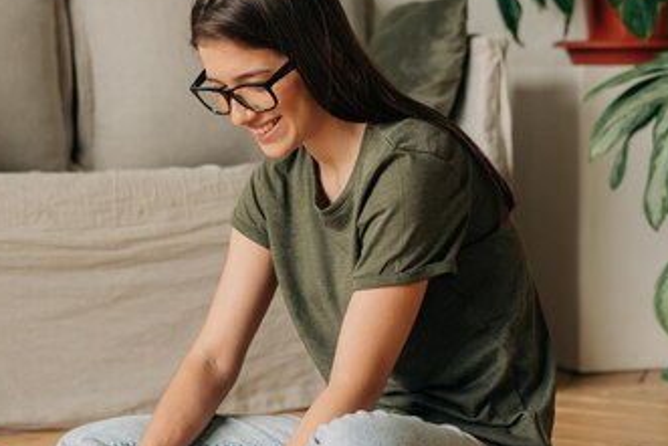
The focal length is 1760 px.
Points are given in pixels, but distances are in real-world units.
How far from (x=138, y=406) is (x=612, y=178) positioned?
3.66 ft

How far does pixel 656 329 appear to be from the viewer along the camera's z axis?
395cm

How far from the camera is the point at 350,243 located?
2.18 metres

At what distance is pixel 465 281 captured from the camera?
2219mm

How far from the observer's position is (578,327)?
12.9ft

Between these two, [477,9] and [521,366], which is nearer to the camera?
[521,366]

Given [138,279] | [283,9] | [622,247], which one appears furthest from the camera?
[622,247]

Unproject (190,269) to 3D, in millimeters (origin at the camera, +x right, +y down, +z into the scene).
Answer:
(-274, 89, 3360)

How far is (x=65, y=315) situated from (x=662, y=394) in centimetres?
126

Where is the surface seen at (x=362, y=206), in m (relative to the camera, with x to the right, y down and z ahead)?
(0.03, -0.02, 2.15)

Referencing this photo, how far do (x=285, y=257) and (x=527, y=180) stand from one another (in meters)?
1.86

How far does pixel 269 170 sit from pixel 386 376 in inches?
13.9

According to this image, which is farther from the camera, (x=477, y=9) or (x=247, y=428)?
(x=477, y=9)

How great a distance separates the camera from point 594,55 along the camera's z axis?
13.1 feet

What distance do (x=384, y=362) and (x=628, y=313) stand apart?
76.0 inches

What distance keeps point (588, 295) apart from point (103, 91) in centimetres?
116

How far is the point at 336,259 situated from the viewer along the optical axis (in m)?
2.23

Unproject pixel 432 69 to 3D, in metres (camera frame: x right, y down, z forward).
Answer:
(0.20, -0.32, 3.70)

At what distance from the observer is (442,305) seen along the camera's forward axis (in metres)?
2.23

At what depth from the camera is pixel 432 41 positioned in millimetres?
3735

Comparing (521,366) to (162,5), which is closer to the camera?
(521,366)

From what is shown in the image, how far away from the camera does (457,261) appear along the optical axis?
7.24ft

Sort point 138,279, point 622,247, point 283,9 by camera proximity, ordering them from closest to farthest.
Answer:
point 283,9 < point 138,279 < point 622,247
